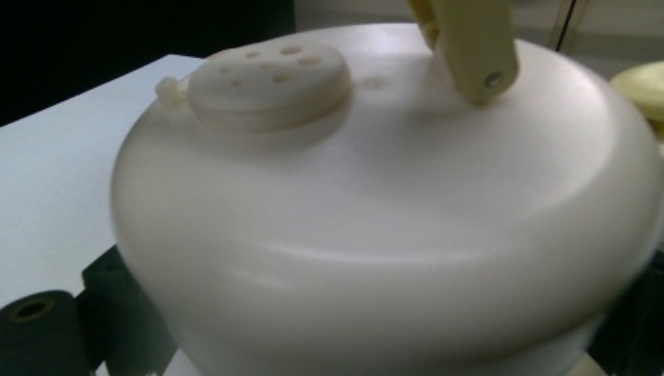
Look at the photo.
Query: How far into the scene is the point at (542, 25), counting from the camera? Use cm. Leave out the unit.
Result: 111.4
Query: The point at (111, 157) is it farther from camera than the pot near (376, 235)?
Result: yes
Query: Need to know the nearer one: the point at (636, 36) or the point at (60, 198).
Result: point at (60, 198)
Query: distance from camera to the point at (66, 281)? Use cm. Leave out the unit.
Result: 17.5
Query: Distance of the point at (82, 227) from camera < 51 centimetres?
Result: yes
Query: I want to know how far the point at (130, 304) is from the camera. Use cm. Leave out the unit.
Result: 5.6
